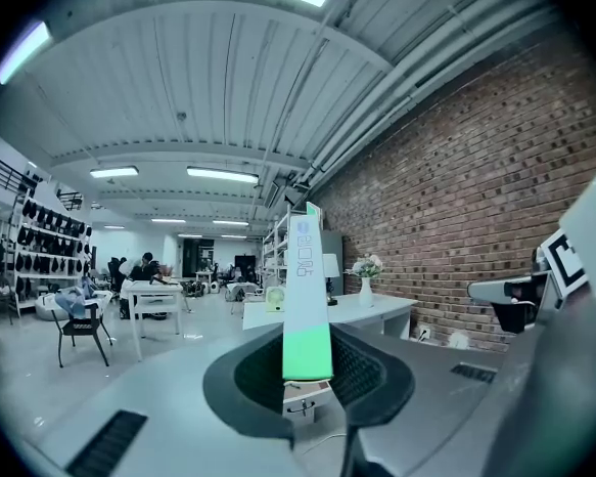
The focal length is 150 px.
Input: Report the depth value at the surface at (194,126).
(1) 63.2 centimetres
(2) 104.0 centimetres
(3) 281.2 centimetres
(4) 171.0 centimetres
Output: (4)
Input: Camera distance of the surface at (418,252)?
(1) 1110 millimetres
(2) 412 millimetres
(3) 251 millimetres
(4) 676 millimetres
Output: (1)
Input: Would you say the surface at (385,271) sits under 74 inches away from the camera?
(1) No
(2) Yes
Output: (2)
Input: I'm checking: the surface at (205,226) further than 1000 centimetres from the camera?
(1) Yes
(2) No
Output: (2)
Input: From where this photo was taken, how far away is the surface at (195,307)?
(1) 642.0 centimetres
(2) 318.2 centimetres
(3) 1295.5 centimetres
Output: (2)
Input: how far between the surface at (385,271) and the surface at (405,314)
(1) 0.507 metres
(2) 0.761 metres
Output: (1)
